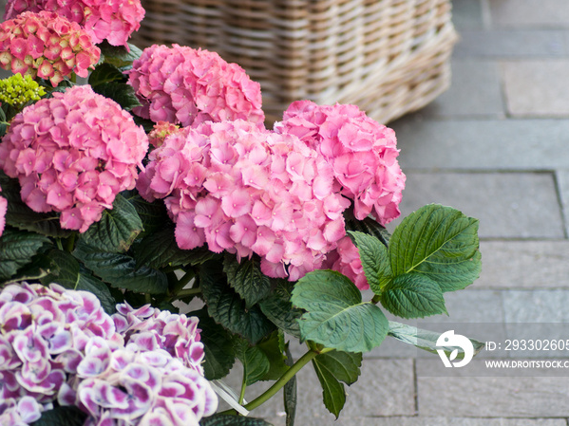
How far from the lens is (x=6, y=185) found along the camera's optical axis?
27.7 inches

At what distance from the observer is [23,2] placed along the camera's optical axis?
0.96 meters

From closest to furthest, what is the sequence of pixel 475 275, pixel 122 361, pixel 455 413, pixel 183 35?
pixel 122 361 → pixel 475 275 → pixel 455 413 → pixel 183 35

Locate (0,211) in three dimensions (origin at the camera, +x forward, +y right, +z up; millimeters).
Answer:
(630, -255, 2)

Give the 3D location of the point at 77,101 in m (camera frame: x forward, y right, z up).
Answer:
(0.69, -0.20, 0.11)

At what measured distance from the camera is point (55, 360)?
2.02 feet

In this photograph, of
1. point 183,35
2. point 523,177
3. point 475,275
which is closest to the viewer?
point 475,275

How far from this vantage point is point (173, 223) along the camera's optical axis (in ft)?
2.59

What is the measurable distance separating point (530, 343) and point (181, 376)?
4.27 ft

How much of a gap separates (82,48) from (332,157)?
0.33 m

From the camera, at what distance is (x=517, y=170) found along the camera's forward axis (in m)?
2.28

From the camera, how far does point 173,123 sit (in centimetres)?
90

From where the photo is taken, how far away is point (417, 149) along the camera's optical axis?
2.38 m

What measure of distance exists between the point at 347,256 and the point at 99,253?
0.90ft

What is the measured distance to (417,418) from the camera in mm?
1528

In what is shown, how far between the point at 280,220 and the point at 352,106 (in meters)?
0.22

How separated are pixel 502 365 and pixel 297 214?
44.6 inches

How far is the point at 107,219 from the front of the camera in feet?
2.34

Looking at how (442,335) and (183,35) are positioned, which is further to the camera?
(183,35)

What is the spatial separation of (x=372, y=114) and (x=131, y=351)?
165cm

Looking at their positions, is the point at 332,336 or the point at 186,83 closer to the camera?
the point at 332,336

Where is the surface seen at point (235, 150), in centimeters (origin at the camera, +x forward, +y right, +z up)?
(72, -5, 6)

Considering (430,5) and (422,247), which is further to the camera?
(430,5)
